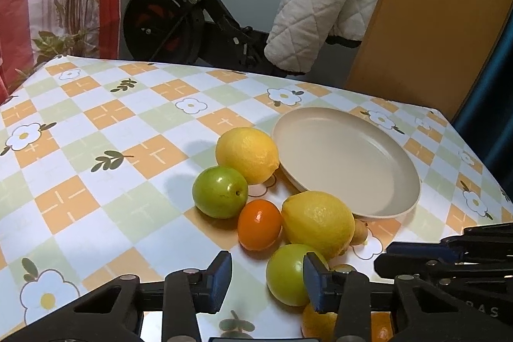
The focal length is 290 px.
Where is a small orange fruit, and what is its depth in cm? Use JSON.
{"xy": [259, 225], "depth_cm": 22.6}
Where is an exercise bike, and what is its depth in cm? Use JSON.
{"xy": [180, 15], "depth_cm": 98.4}
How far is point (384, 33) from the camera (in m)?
0.573
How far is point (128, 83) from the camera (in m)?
0.386
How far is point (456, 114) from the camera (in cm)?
62.5
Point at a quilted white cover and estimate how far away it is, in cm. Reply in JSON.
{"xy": [323, 3], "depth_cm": 66.9}
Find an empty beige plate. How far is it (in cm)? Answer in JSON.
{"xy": [346, 165], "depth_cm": 34.8}
